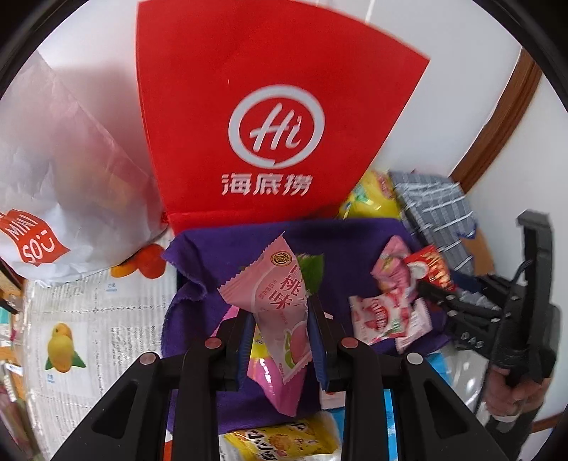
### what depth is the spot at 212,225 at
248mm.

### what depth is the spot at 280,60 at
110mm.

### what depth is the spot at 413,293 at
241mm.

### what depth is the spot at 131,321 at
191mm.

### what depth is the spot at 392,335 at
213mm.

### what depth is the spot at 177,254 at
211mm.

